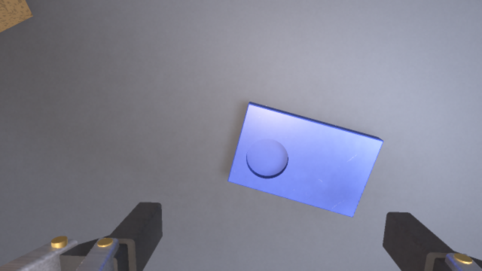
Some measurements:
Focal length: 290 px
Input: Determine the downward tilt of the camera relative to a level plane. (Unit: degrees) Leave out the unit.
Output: 75
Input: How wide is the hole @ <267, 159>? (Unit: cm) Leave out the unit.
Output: 2.2
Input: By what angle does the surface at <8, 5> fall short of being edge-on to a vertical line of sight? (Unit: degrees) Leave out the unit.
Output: 0
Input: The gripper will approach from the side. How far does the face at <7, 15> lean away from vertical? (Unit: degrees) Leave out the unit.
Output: 0
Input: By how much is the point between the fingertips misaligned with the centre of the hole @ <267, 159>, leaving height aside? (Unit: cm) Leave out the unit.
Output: 2.0
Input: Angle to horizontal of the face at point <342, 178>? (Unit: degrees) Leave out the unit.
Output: 0
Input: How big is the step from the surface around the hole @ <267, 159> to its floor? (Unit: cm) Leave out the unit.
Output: 0.4
